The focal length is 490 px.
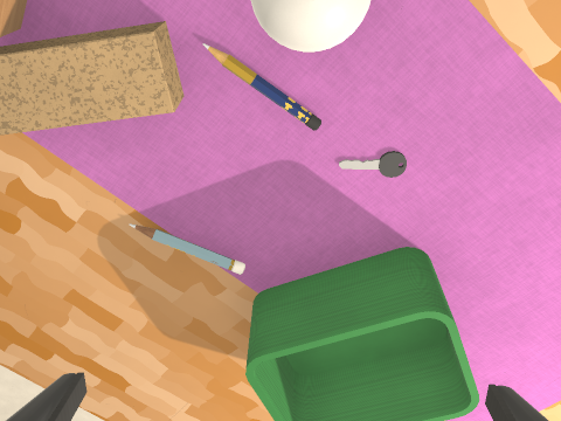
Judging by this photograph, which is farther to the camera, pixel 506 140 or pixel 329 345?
pixel 329 345

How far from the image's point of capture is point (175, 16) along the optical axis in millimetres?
309

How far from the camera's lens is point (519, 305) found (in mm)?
425

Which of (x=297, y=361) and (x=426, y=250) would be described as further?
(x=297, y=361)

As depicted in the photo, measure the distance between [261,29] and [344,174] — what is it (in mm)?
119

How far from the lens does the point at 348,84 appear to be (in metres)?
0.33

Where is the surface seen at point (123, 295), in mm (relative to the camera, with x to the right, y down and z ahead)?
(-139, 75, 432)

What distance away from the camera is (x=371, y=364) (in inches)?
17.98

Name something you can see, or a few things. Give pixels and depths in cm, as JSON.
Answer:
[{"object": "pencil", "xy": [265, 88], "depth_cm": 32.3}, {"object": "bin", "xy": [367, 364], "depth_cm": 45.8}, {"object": "box", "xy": [77, 78], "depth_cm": 29.7}, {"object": "key", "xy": [381, 164], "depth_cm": 35.6}]

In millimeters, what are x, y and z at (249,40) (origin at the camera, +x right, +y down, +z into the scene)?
(-20, -109, 316)

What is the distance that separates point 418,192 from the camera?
37.0 cm

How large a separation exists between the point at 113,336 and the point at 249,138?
24.1 centimetres

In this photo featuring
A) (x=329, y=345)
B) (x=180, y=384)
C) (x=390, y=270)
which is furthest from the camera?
(x=180, y=384)

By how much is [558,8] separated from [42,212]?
15.35 inches

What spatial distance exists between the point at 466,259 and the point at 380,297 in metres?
0.09

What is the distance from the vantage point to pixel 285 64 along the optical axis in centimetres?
32.4

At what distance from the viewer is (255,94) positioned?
13.16 inches

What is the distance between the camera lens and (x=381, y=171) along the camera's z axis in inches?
14.12
